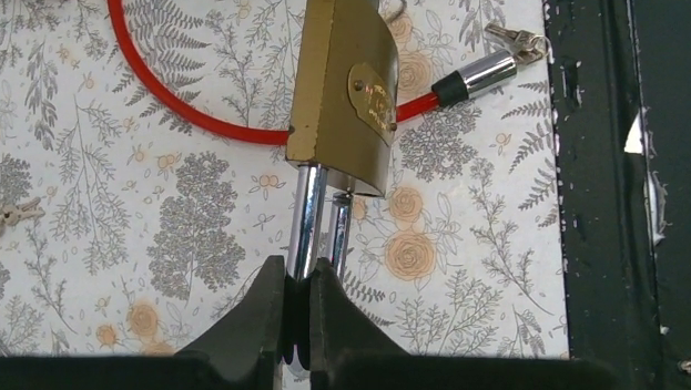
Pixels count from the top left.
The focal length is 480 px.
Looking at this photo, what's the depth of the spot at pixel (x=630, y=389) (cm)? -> 36.0 cm
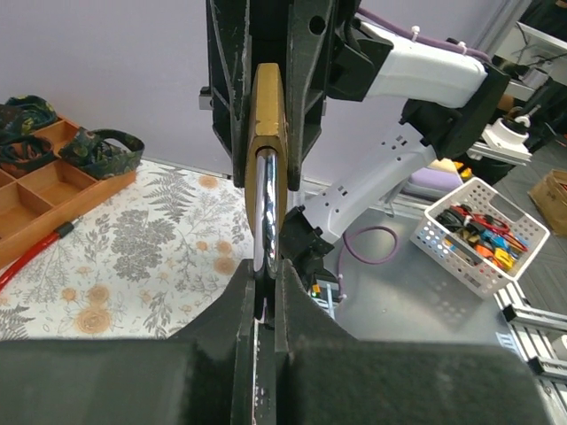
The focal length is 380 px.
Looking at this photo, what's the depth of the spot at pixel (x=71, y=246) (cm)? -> 58.5 cm
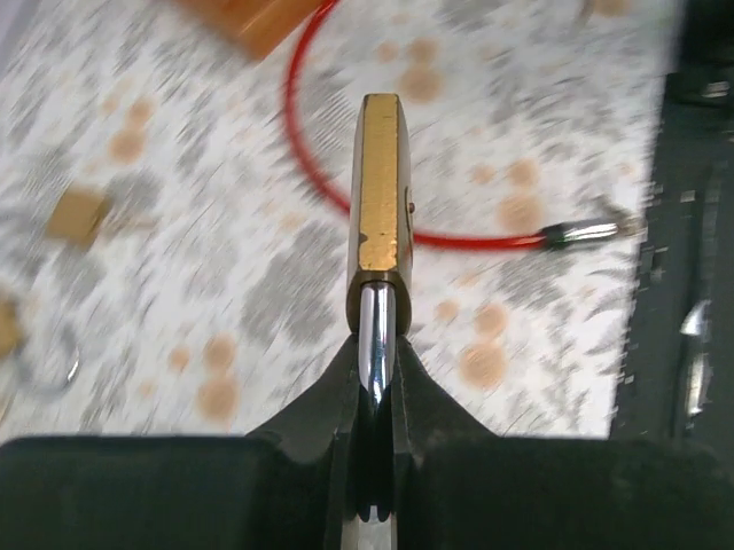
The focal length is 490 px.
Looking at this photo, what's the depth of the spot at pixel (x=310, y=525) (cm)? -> 5.0 cm
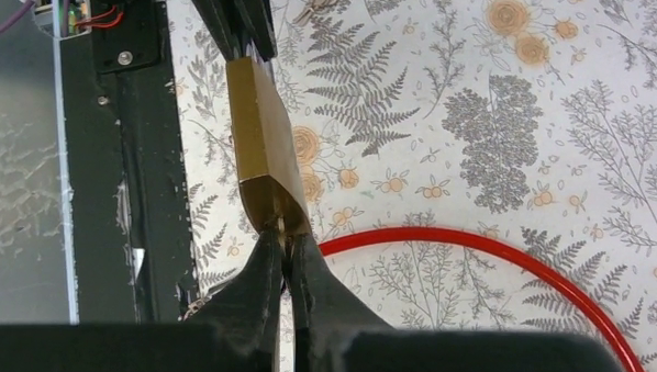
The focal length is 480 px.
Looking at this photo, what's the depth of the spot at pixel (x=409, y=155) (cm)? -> 45.1 cm
